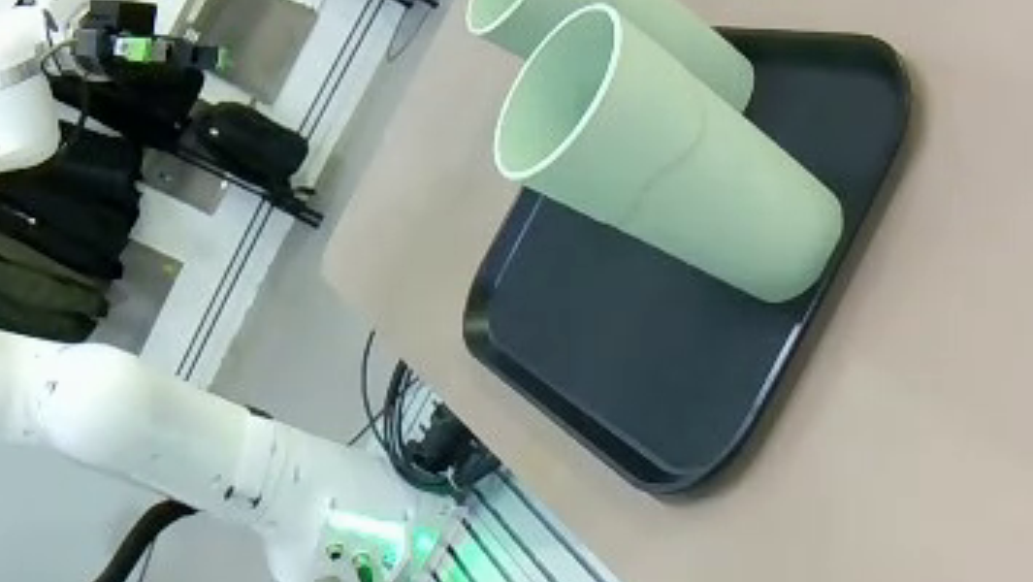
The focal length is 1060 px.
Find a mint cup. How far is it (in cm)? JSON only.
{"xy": [606, 129], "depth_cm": 41.8}
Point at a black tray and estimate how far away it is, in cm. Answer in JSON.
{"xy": [659, 362], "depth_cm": 57.8}
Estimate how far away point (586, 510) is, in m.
0.586
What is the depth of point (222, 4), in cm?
408.1
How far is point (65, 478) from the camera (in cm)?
425.5
